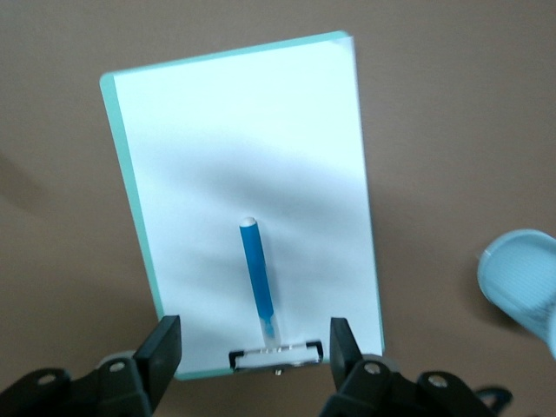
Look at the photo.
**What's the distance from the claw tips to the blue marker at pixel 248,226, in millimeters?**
approximately 152 millimeters

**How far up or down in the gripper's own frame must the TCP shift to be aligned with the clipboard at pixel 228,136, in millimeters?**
up: 109 millimeters

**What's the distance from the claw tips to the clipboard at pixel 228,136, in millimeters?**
approximately 192 millimeters

